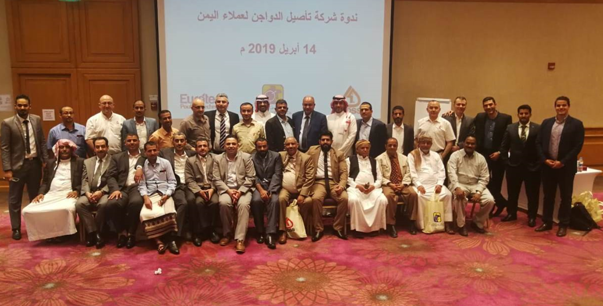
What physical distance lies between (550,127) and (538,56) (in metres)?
2.95

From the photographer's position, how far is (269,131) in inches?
204

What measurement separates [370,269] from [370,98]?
3.34 m

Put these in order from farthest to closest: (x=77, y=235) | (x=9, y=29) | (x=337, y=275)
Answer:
(x=9, y=29)
(x=77, y=235)
(x=337, y=275)

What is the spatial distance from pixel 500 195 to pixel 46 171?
16.6 feet

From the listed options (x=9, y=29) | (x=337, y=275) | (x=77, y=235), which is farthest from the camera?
(x=9, y=29)

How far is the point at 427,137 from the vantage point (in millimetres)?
5035

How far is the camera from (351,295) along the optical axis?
11.3ft

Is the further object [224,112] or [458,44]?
[458,44]

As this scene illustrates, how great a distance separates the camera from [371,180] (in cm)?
495

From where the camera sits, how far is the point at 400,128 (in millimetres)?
5422

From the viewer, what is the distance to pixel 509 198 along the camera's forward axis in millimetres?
5332

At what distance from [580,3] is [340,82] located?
411 cm

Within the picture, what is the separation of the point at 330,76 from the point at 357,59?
1.53 ft

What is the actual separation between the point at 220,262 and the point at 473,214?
3009mm

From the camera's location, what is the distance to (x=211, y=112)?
522cm

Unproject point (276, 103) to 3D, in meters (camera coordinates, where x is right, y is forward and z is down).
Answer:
(-0.28, 5.21, -0.57)

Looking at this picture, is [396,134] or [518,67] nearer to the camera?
[396,134]

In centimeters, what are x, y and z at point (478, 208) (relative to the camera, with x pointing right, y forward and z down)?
(222, 574, 69)

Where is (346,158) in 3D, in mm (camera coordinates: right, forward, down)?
(510, 5156, 57)

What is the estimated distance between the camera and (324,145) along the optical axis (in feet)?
16.1

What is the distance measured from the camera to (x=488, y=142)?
17.4 feet

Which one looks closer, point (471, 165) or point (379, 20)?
point (471, 165)
